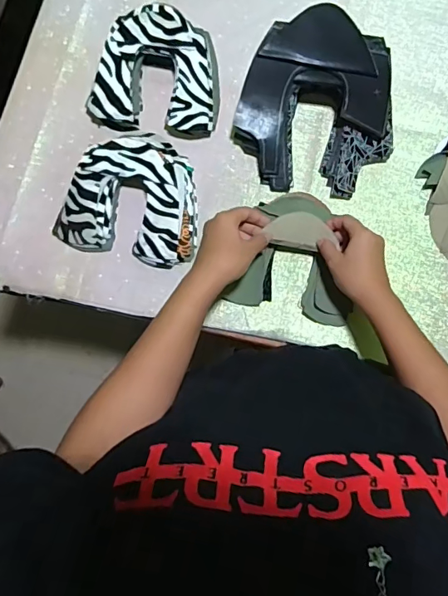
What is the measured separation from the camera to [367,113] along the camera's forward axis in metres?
0.54

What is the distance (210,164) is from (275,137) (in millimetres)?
101

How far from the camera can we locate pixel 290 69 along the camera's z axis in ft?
1.77

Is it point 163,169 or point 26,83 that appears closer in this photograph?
point 163,169

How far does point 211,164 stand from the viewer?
630mm

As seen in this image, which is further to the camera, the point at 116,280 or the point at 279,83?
the point at 116,280

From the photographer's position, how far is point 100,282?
2.052 feet

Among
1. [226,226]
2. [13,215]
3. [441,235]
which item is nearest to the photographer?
[226,226]

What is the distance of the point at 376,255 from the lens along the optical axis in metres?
0.51

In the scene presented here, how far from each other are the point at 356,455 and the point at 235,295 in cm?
37.3

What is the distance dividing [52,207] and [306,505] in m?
0.54

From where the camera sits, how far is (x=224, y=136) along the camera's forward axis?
631mm

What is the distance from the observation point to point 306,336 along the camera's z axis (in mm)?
583

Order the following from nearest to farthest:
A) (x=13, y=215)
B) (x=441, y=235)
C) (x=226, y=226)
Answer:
(x=226, y=226)
(x=441, y=235)
(x=13, y=215)

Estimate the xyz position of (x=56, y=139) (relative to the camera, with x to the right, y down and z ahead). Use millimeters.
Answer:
(-220, -216, 649)

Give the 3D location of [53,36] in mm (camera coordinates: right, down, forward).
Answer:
(-231, -365, 658)

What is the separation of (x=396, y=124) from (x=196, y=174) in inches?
11.11

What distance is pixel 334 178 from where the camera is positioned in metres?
0.58

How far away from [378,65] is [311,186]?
0.17m

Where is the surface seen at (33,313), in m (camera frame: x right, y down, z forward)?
(-0.532, 0.034, 1.444)

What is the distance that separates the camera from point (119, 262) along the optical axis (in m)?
0.63

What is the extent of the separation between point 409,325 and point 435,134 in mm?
297

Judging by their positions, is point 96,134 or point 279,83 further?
point 96,134
